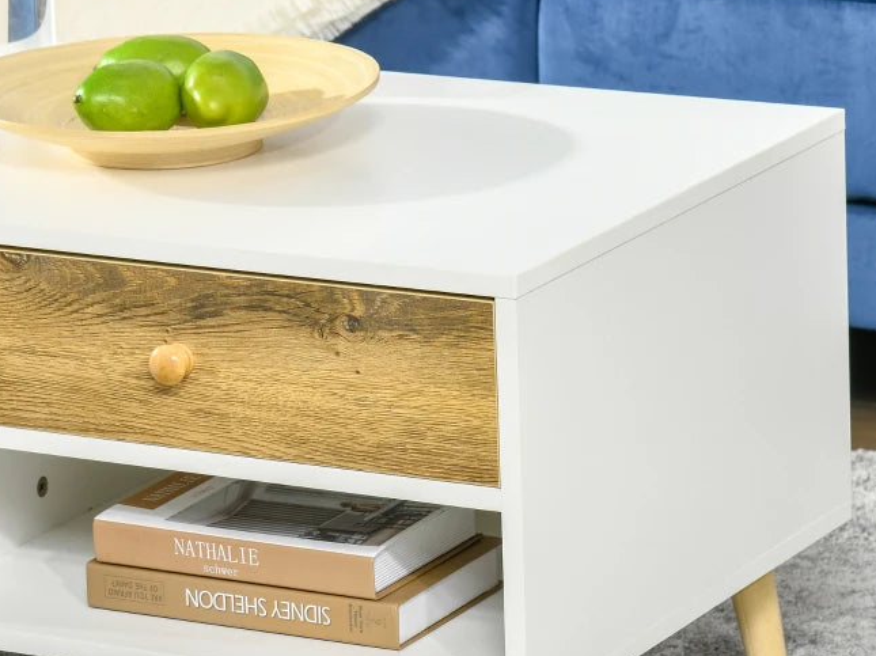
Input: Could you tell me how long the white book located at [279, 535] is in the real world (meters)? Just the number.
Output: 0.26
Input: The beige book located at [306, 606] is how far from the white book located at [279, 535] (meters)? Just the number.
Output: 0.06
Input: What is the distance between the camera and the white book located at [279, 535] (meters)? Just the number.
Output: 2.23
